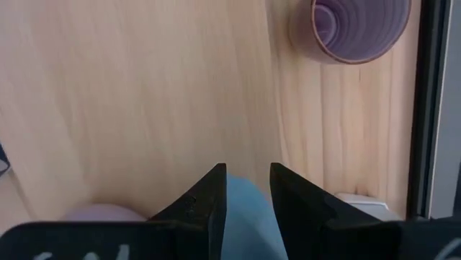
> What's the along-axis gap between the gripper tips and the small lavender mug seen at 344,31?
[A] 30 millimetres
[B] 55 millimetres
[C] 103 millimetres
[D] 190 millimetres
D
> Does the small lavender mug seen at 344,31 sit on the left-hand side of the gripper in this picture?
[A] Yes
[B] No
B
